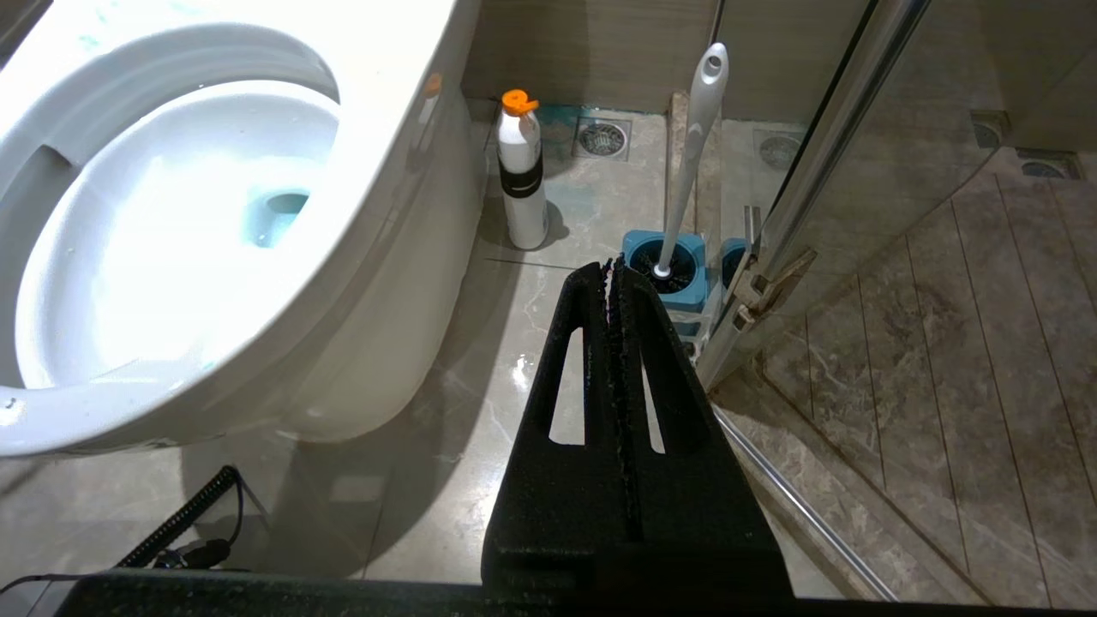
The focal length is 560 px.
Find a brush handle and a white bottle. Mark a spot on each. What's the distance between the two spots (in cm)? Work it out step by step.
Brush handle: at (710, 75), depth ≈ 43.6 cm
White bottle: at (519, 129), depth ≈ 68.0 cm
Difference in the image plane ≈ 16.9 cm
Depth difference = 68.0 - 43.6 = 24.4 cm
Distance = √(difference in the image plane² + depth difference²) = √(16.9² + 24.4²) = 29.7 cm
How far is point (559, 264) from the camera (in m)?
0.864
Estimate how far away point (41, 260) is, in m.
0.480
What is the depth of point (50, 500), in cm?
73.4
